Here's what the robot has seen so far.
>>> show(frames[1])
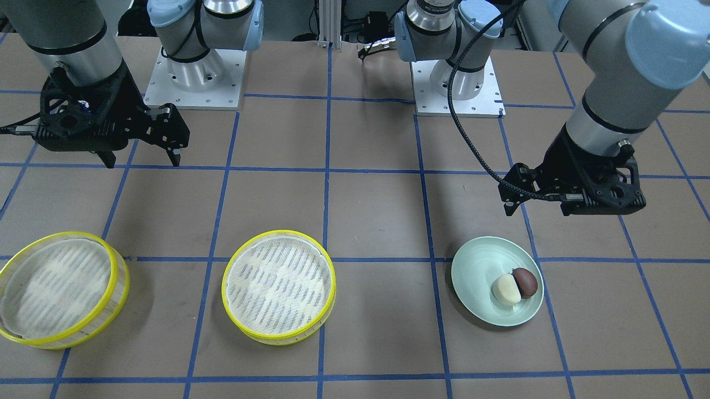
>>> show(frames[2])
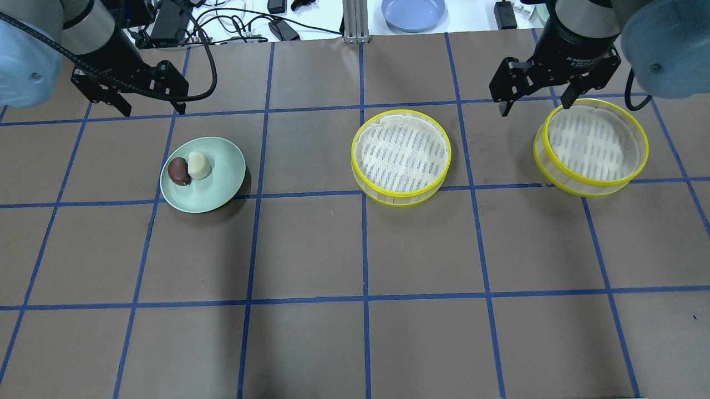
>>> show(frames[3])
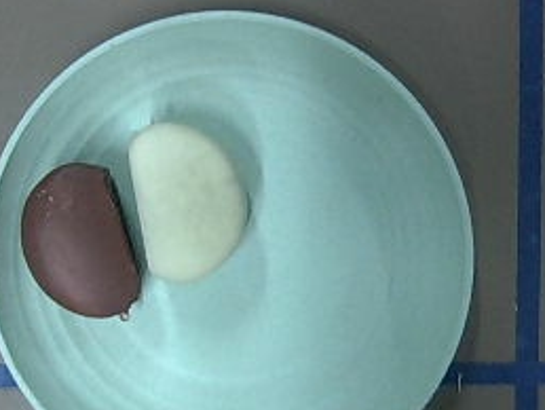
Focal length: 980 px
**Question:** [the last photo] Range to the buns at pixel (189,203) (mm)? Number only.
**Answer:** 384

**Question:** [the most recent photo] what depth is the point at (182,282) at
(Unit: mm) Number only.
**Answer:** 383

